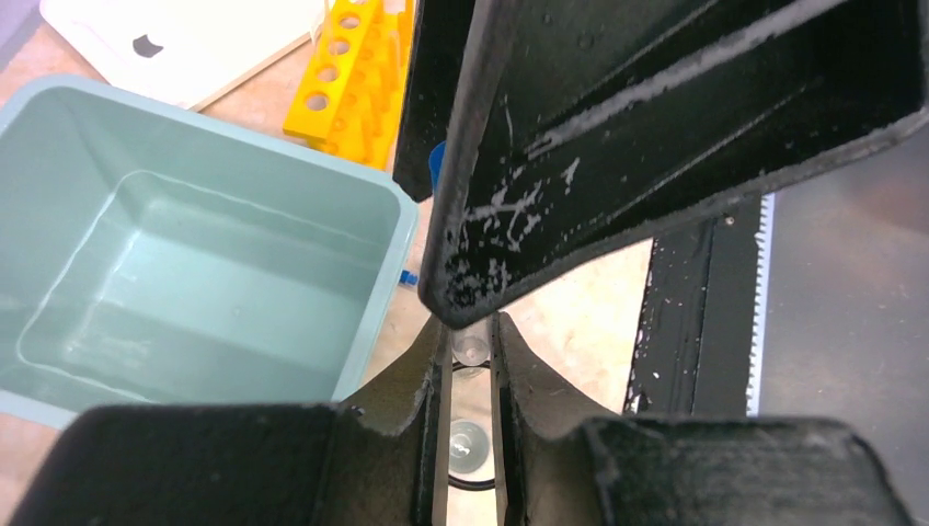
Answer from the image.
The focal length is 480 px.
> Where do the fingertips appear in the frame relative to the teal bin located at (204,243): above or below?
In the frame, the fingertips are below the teal bin located at (204,243).
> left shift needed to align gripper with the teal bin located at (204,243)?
yep
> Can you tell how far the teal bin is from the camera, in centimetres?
It's about 44.7 centimeters away.
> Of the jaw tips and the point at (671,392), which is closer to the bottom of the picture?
The point at (671,392) is nearer the bottom of the picture than the jaw tips.
